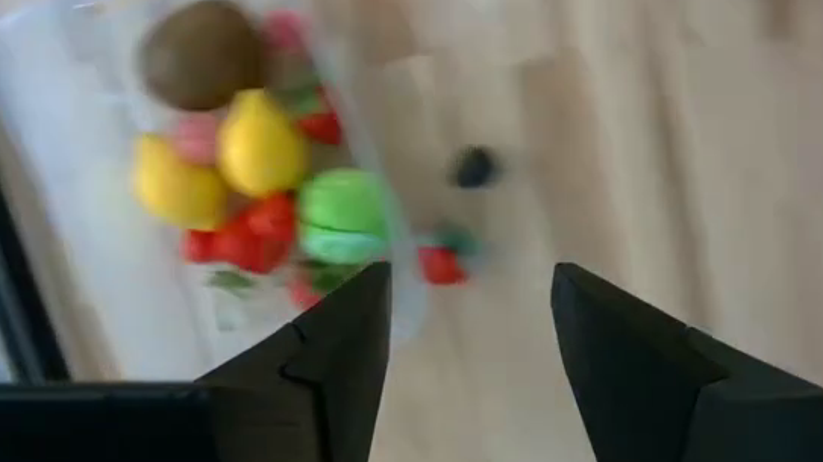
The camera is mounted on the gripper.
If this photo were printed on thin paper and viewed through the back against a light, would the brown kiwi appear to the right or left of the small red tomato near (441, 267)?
right
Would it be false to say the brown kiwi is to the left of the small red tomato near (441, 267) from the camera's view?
no
